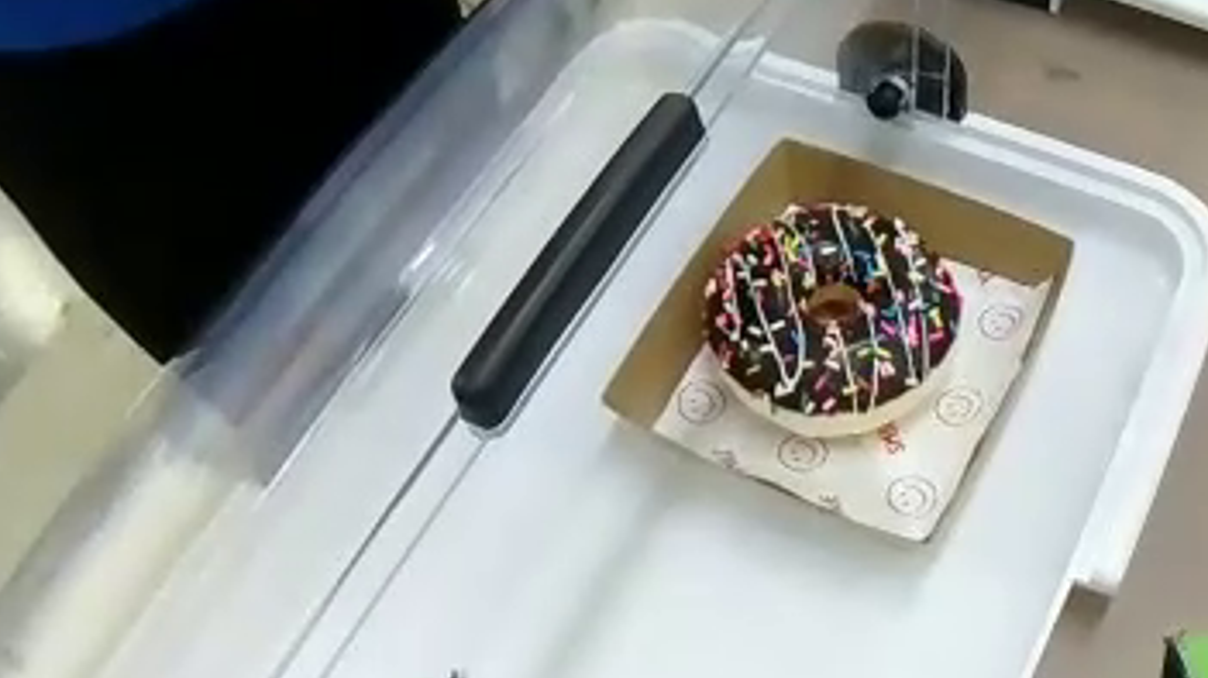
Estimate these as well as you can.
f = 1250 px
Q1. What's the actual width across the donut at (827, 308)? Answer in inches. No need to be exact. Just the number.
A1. 4

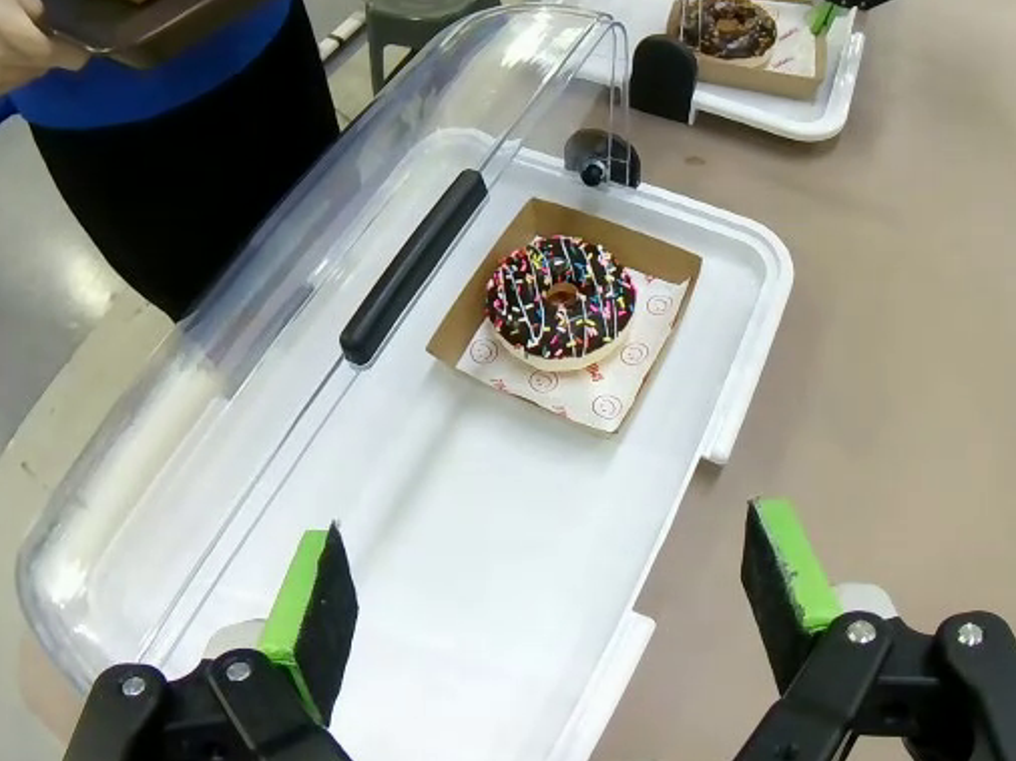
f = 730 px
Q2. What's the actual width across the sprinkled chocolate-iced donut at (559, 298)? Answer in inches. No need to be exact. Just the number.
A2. 4

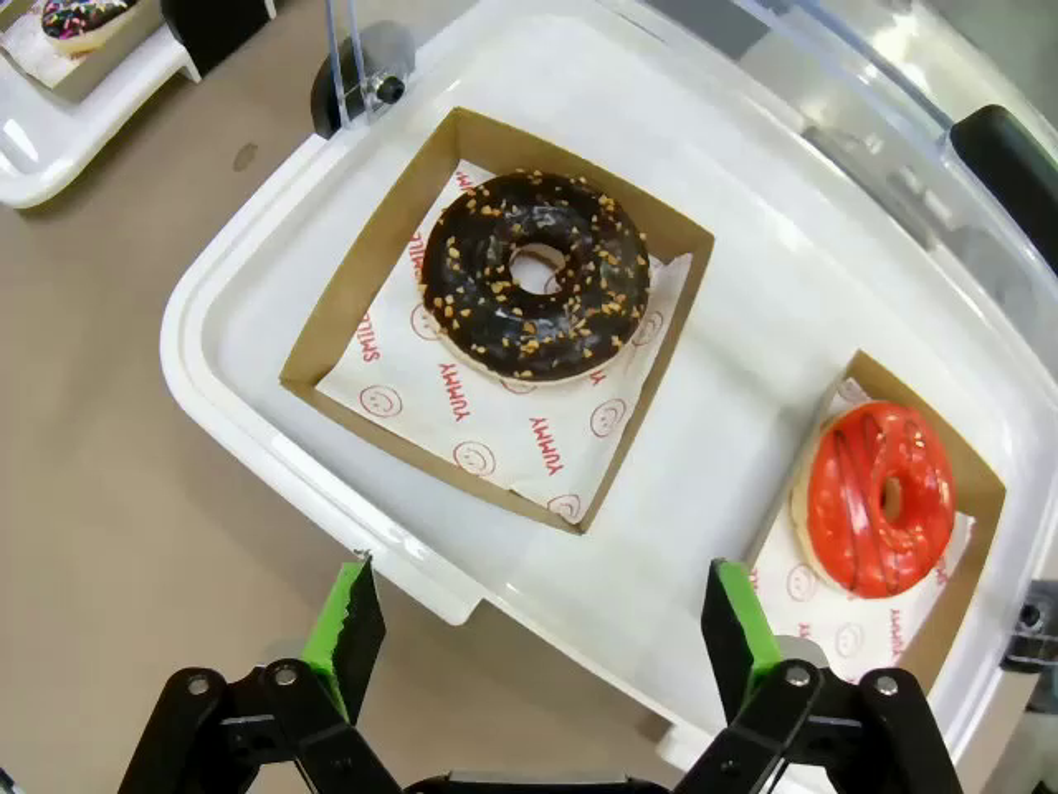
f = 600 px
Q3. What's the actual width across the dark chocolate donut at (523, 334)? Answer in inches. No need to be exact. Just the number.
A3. 3

